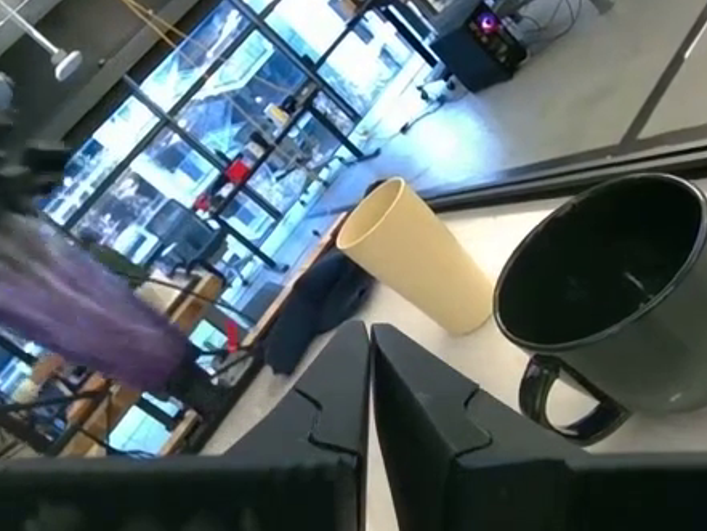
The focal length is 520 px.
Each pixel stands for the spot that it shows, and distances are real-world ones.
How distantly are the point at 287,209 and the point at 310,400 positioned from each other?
4.51m

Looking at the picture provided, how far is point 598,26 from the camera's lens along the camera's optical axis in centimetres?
316.5

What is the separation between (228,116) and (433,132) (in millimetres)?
1688

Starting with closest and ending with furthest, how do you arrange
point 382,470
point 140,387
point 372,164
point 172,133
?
1. point 382,470
2. point 140,387
3. point 172,133
4. point 372,164

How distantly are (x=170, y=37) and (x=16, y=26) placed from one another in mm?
1089

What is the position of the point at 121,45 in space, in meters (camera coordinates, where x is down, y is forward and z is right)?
(-1.691, 3.896, -1.791)

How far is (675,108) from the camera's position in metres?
2.07

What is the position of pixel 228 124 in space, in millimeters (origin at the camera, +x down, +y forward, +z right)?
(-1174, 4278, -1043)

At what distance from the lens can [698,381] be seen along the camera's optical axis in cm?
24.4

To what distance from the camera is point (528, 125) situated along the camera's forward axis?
9.727ft

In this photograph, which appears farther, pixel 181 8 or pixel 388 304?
pixel 181 8

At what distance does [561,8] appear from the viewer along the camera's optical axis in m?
3.75

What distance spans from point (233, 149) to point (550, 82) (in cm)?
249.3

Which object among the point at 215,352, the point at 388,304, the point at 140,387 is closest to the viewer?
the point at 388,304

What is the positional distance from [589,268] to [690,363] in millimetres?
82

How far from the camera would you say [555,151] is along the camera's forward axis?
2539 mm

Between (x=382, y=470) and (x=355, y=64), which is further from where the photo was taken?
(x=355, y=64)

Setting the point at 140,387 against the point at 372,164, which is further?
the point at 372,164

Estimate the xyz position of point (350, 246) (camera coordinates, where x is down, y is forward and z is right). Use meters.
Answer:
(-0.015, 0.416, -0.003)

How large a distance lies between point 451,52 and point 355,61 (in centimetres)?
98.6

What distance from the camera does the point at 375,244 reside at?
0.41 m

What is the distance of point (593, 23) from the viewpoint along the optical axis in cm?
324.8

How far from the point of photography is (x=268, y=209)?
4465 millimetres
